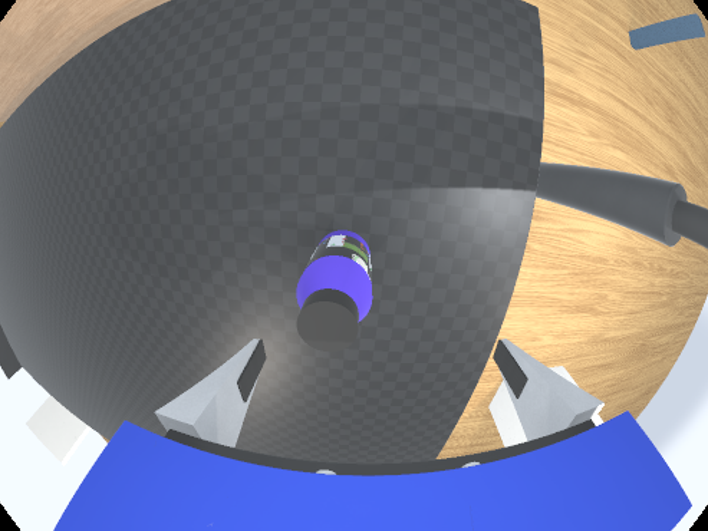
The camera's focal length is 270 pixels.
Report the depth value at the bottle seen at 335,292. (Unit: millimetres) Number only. 129
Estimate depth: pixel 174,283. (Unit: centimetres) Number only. 23.8
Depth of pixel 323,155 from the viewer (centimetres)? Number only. 19.0
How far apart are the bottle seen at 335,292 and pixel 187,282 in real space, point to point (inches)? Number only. 7.6
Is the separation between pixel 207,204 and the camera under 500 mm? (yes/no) Yes.
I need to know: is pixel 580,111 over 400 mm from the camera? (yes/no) Yes.
